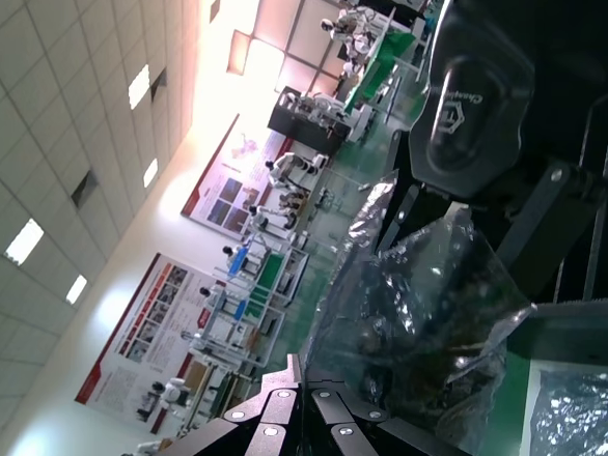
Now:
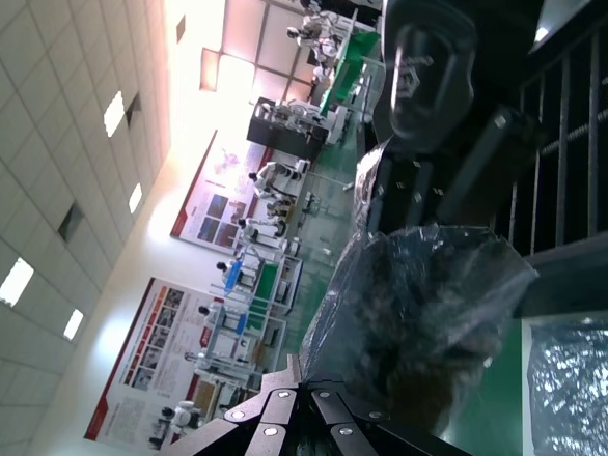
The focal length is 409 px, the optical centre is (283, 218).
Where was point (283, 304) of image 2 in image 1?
[284, 295]
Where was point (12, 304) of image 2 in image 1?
[20, 263]
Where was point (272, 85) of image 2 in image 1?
[299, 75]
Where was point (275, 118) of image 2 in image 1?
[298, 109]
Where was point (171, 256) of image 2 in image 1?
[179, 234]
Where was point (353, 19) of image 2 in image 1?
[390, 17]
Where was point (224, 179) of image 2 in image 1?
[240, 164]
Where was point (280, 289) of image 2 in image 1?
[283, 280]
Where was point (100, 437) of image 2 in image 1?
[90, 402]
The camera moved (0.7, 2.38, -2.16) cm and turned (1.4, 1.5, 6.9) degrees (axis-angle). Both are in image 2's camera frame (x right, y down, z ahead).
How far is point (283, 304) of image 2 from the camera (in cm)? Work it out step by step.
Same point in image 1: (284, 295)
Lens distortion: small
Without the rotation = (284, 295) rotated by (-1.4, -1.5, -6.9) degrees = (283, 305)
Disparity in y = 305 - 304 = 1 px, too small to triangulate
Depth by eye ≈ 692.8 cm
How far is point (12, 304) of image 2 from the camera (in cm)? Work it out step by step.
Same point in image 1: (20, 263)
Lens distortion: small
Without the rotation = (20, 263) rotated by (-1.4, -1.5, -6.9) degrees = (12, 307)
Disparity in y = 307 - 304 = 3 px, too small to triangulate
Depth by eye ≈ 514.9 cm
